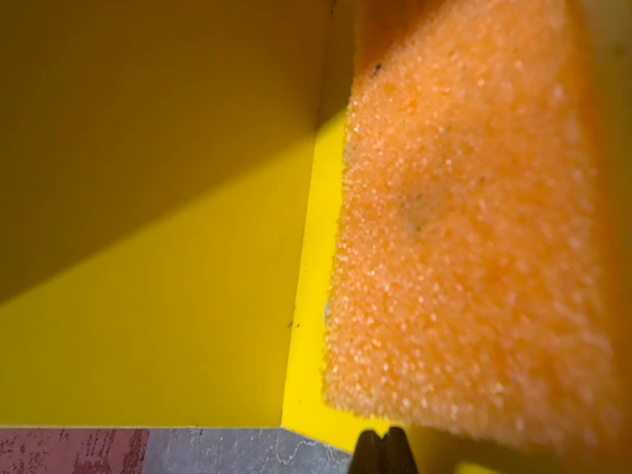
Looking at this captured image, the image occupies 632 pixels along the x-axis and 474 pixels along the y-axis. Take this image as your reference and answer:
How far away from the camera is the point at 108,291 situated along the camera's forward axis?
0.497 ft

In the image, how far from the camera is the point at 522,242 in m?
0.061

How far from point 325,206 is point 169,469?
10.36 inches

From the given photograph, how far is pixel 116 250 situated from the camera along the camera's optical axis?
0.506 feet

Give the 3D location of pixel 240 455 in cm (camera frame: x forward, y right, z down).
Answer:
(23.0, -3.4, 9.8)

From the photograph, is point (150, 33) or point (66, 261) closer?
point (66, 261)

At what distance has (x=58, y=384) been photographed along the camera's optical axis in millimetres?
144

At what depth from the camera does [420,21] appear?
9.7cm

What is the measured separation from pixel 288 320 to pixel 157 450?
0.277 meters

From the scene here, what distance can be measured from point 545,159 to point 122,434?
519mm

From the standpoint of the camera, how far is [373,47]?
0.114 meters

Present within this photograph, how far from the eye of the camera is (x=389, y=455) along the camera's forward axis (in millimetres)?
85

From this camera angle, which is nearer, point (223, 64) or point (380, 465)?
point (380, 465)

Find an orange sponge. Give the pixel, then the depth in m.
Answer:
[470,225], 0.071 m

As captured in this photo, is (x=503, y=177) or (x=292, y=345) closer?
(x=503, y=177)

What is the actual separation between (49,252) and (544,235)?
14.1 cm

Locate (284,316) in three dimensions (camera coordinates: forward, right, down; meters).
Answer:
(0.175, -0.011, 0.028)

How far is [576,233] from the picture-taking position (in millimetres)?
54
